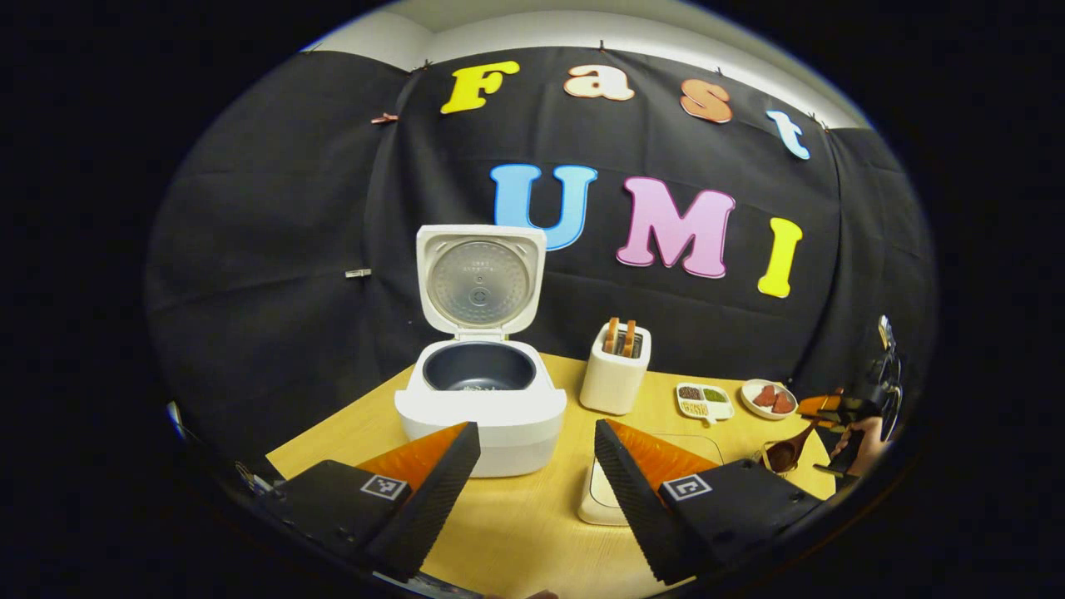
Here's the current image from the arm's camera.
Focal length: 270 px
How wide is the lid near [478, 259], so I know how far to open the claw? A rough figure will do. Write numbers in words. -> twenty-four centimetres
i need the depth for the lid near [478, 259]
A rough figure will do. Write numbers in words. -> forty-eight centimetres
